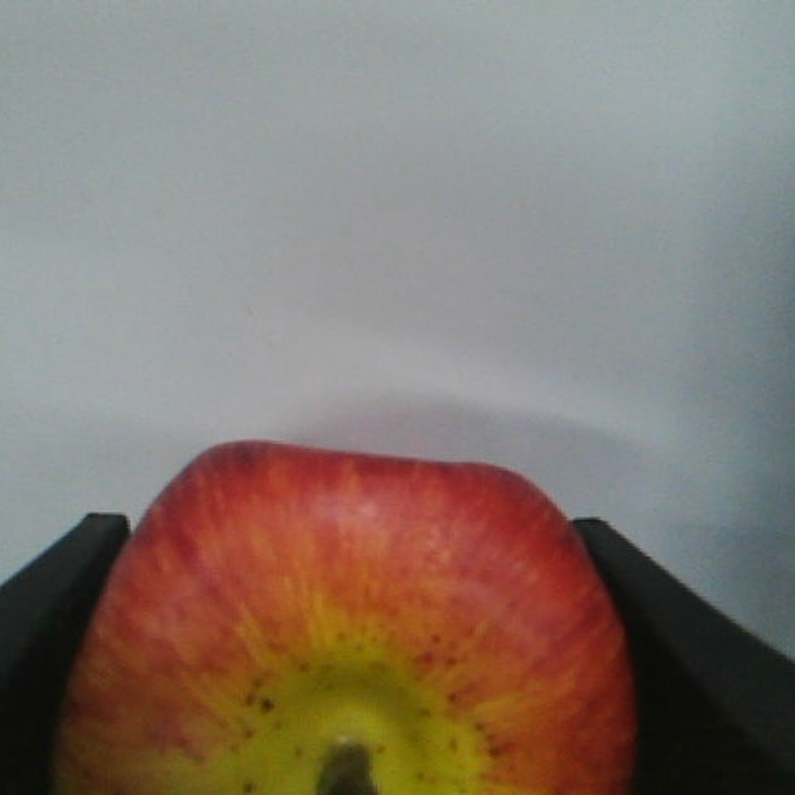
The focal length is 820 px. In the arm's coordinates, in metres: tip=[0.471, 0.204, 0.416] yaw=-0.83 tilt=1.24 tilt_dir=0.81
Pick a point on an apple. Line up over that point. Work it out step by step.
Apple: at (351, 663)
Where the gripper would land: (354, 580)
Gap right in the image ≈ 0.003 m
Gap up in the image ≈ -0.025 m
Image right, in the arm's axes = (cos(yaw), sin(yaw)) = (cos(-0.83), sin(-0.83)) = (0.675, -0.738)
Image up, in the arm's axes = (-sin(yaw), cos(yaw)) = (0.738, 0.675)
Move = gap right × image right + gap up × image up = 0.003 × (0.675, -0.738) + (-0.025) × (0.738, 0.675) = (-0.016, -0.019) m
Target = tip + move = (0.471, 0.204) + (-0.016, -0.019) = (0.455, 0.185) m
Distance to move = √((-0.016)² + (-0.019)²) = 0.025 m
Already lined up (within 0.02 m)? 0.025 ≥ 0.02, so no
